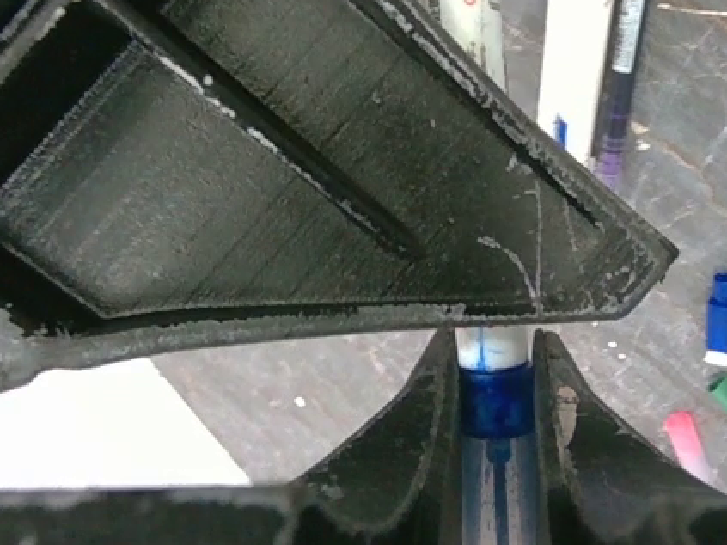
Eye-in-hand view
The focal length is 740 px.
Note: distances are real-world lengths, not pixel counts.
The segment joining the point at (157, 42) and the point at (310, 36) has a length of 19 mm.
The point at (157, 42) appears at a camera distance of 99 mm.
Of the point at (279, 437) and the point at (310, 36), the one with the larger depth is the point at (279, 437).
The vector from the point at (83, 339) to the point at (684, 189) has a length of 245 mm.
